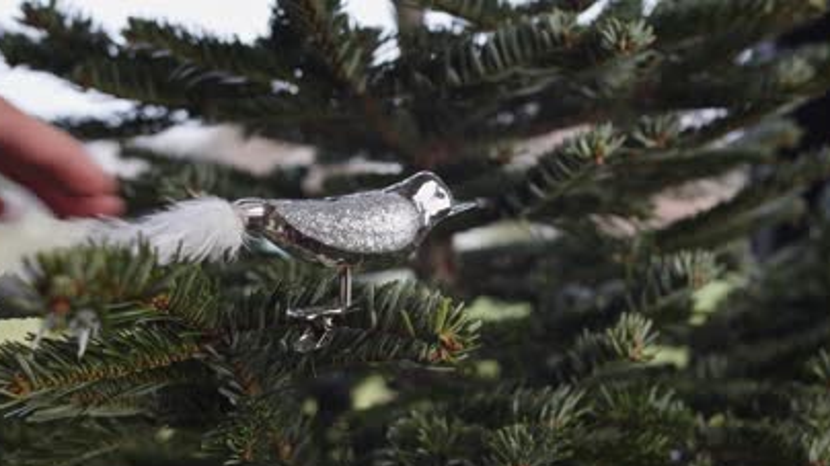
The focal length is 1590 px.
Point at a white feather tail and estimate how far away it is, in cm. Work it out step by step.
Position in the image: (181, 230)
Edges: (89, 235), (243, 228)
Apparent size = √((243 − 89)² + (235 − 228)²) = 154 px
True size ≈ 5.8 cm
Depth = focal length × true size / apparent size = 1590 × 5.8 / 154 = 59.9 cm
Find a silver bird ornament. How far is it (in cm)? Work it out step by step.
Position in the image: (298, 233)
Edges: (85, 237), (475, 204)
Apparent size = √((475 − 85)² + (237 − 204)²) = 391 px
True size ≈ 15.6 cm
Depth = focal length × true size / apparent size = 1590 × 15.6 / 391 = 63.4 cm
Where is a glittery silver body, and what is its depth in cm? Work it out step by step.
Position in the image: (354, 220)
Edges: (247, 230), (469, 206)
Apparent size = √((469 − 247)² + (230 − 206)²) = 223 px
True size ≈ 9.0 cm
Depth = focal length × true size / apparent size = 1590 × 9.0 / 223 = 64.2 cm
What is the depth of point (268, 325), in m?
0.623
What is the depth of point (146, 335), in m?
0.594
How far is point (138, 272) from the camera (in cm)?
52.9
